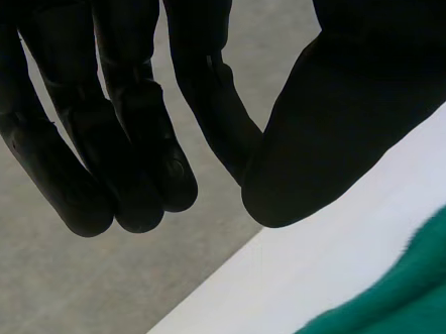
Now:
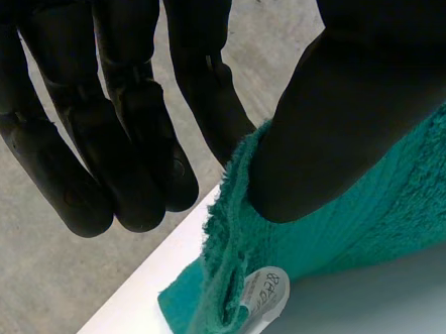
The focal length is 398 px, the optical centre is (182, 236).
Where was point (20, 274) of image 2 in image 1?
[52, 315]
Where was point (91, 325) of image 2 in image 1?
out of view
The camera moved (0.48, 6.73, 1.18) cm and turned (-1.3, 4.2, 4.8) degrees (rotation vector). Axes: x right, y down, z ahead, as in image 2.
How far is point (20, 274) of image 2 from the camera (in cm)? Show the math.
Same point in image 1: (52, 315)
Lens distortion: small
Without the rotation = (52, 315) rotated by (1.3, -4.2, -4.8) degrees = (27, 320)
Disparity in y = 320 - 274 = 46 px
Pixels from centre = 320 - 236 = 84 px
Depth = (focal length * move down - pixels from centre * move ahead) / disparity = (398 * 6.73 - 84 * 1.18) / 46 = (2678.54 - 99.12) / 46 = 2579.42 / 46 = 56.1 cm
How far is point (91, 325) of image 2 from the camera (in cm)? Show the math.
Same point in image 1: out of view, so can't triangulate
Depth by eye ~ 57.9 cm
